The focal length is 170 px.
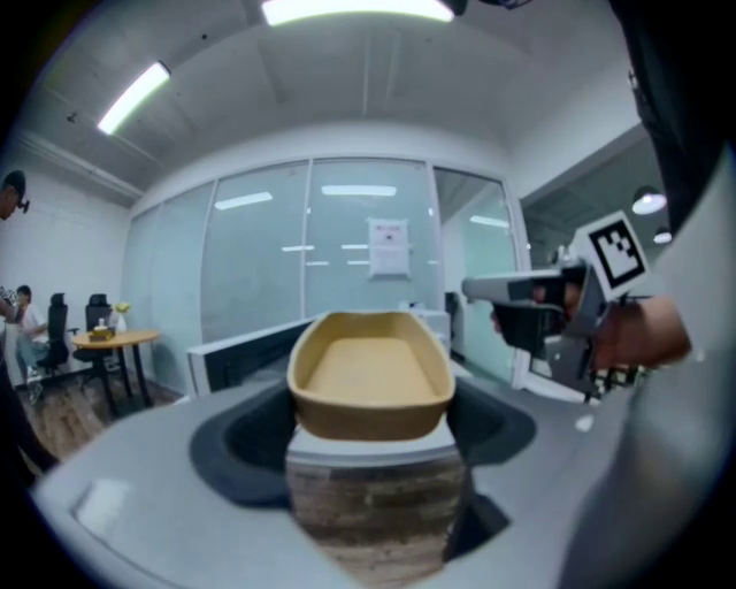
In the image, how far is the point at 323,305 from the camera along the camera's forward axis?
1.272 m

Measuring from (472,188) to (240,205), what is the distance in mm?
2278

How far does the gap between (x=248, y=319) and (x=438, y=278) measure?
1.563 meters

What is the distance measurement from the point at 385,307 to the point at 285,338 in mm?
1007

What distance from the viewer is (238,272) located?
1247 millimetres

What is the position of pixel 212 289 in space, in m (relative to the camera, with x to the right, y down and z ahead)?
(-1.389, -0.056, 1.229)

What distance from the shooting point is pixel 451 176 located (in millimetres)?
1454

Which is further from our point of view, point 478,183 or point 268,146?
point 478,183

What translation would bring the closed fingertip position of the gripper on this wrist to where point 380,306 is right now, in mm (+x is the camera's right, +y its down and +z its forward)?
(75, 29, 1185)

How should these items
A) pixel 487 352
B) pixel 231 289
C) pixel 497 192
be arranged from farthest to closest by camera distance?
1. pixel 487 352
2. pixel 497 192
3. pixel 231 289

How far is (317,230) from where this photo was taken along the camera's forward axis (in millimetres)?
1282

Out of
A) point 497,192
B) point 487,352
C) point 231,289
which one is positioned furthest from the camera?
point 487,352

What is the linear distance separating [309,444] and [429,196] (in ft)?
5.593

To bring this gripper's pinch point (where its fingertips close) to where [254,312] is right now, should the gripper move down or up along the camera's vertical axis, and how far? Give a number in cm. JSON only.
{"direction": "down", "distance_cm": 8.1}

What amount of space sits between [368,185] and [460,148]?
115.9 cm

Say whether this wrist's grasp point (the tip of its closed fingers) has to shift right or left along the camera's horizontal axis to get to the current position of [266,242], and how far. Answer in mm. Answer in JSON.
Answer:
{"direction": "left", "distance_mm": 847}

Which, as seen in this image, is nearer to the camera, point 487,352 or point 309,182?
point 309,182

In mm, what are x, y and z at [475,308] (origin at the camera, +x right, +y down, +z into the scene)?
(1387, 173, 2053)

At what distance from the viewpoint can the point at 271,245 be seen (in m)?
1.265

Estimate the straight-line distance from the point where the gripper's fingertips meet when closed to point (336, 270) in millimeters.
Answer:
1223

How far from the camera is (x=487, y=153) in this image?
4.590ft

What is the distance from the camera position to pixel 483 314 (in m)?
1.884

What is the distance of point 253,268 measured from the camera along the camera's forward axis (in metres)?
1.253

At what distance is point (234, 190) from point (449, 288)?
8.342 ft

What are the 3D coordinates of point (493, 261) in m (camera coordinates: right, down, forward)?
(1.332, -0.363, 1.603)

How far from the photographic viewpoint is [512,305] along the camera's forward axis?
0.434ft
